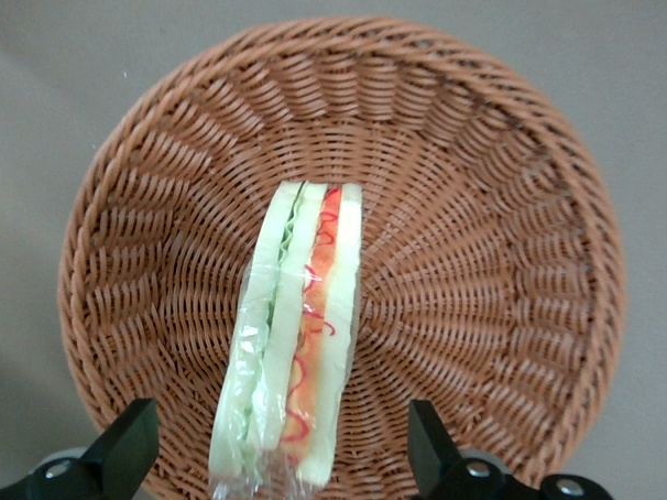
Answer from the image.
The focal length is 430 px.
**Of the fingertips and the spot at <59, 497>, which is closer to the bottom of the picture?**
The spot at <59, 497> is nearer the bottom of the picture than the fingertips.

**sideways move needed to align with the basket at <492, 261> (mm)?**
About 117 millimetres right, I think.

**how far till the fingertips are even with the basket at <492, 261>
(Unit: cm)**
About 9.9 centimetres along the axis.

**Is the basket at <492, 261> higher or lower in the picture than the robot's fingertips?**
In the picture, the basket at <492, 261> appears higher than the robot's fingertips.

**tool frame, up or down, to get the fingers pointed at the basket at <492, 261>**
Move the gripper up.

